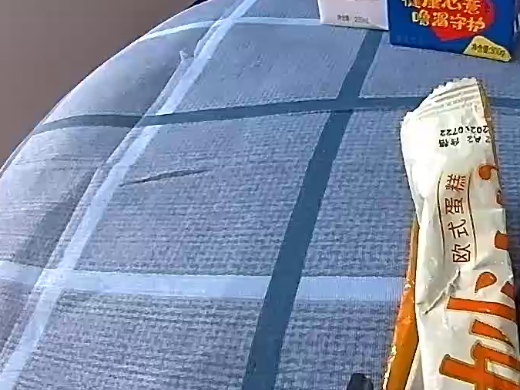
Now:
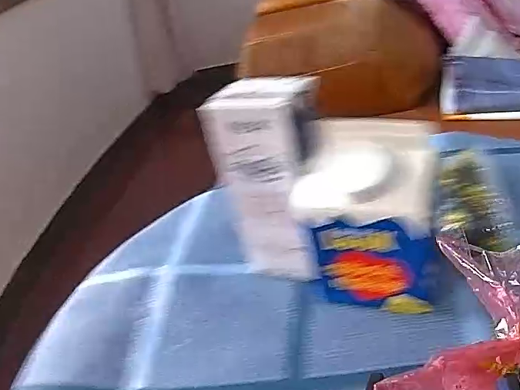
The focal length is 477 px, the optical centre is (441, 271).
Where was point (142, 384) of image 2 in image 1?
[171, 109]
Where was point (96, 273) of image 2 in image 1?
[150, 32]
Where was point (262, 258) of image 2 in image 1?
[331, 6]
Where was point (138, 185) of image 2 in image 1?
hidden
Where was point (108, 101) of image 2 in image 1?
out of view
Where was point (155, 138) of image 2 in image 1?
hidden
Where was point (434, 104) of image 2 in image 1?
out of view
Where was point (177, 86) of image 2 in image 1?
out of view
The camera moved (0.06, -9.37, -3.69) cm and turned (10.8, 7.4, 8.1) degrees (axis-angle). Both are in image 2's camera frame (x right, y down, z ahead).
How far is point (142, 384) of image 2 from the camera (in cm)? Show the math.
In image 1: (171, 109)
Lens distortion: too large to triangulate
Estimated depth ~ 24.3 cm
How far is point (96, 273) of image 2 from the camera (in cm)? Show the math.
In image 1: (150, 32)
Lens distortion: too large to triangulate
Estimated depth ~ 30.3 cm
